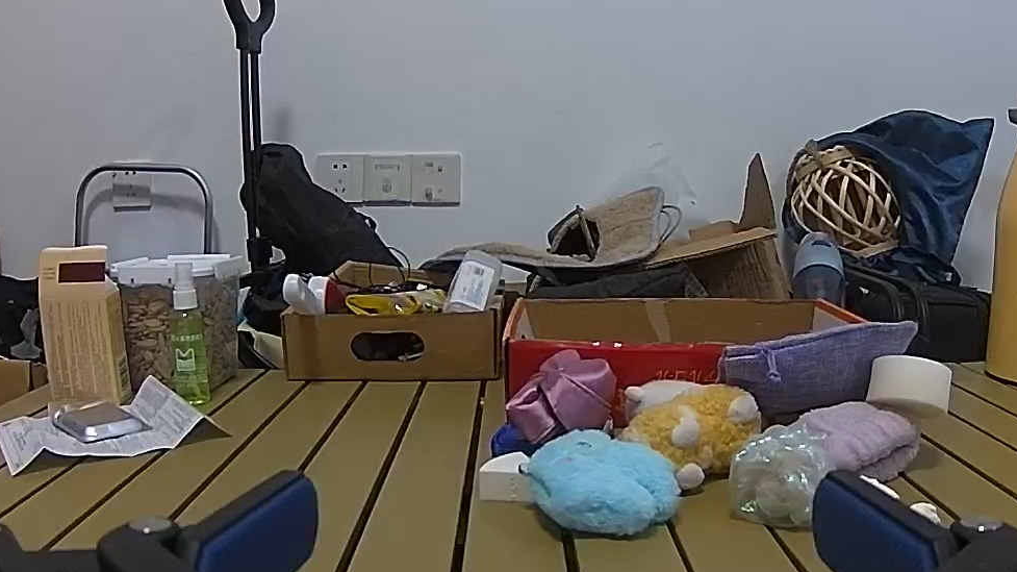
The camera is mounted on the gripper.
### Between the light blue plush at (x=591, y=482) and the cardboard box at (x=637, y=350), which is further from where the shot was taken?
cardboard box

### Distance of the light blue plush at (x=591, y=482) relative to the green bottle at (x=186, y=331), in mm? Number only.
433

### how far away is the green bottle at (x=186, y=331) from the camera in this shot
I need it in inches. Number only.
25.3

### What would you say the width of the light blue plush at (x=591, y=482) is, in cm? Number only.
8.5

